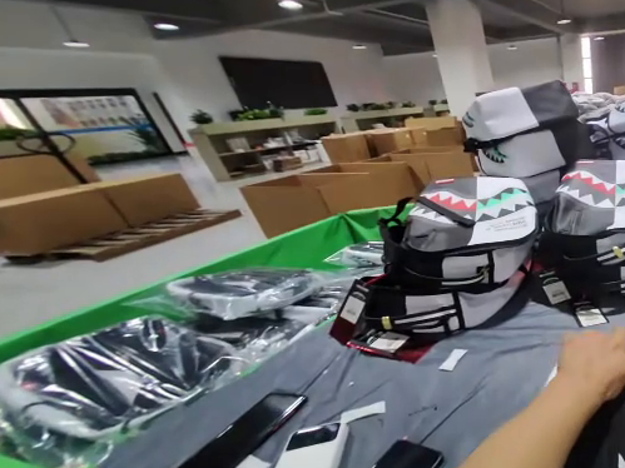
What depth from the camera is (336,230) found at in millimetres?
2975

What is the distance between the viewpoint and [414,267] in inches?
32.75

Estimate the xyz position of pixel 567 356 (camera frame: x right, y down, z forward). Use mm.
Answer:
(240, 185, 374)

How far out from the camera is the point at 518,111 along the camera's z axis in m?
0.96

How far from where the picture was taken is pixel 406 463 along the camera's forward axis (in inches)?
21.70

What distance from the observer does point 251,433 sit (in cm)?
76.0

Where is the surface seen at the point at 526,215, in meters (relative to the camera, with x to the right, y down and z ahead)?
(0.432, -0.051, 0.844)

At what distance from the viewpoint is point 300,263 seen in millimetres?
2515

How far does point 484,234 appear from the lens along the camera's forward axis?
0.86 m

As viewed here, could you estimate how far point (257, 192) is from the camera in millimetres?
3173

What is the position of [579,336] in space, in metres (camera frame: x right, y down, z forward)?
(0.273, 0.168, 0.395)

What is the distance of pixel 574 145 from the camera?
102.5 centimetres
